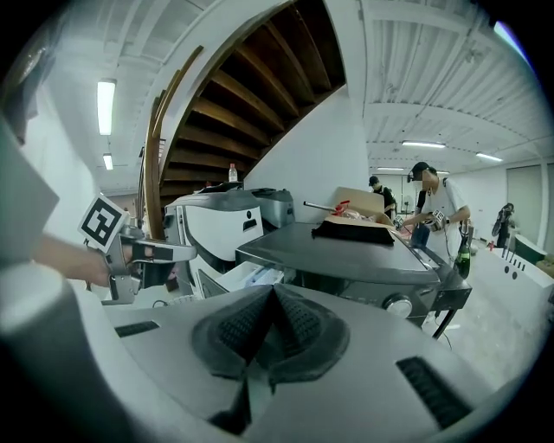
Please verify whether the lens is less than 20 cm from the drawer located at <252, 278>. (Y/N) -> N
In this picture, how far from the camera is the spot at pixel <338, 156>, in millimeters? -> I'd say 1496 mm.
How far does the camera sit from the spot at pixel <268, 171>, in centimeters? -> It's 182.4 cm away.
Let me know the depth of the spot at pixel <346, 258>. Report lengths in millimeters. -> 333 mm or so.
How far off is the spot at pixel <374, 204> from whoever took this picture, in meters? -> Roughly 1.264 m.
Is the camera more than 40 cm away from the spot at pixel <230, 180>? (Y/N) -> Y
